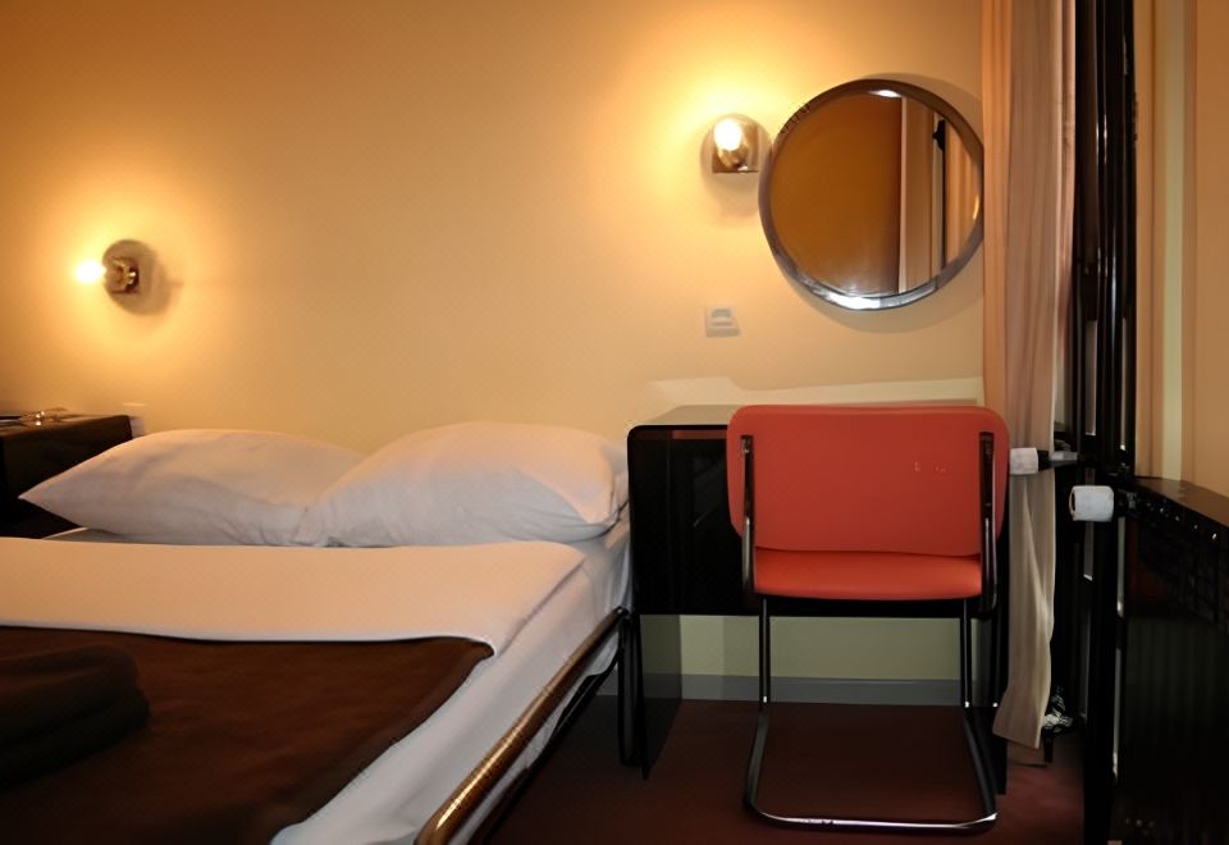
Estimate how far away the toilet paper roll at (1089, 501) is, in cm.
193.6
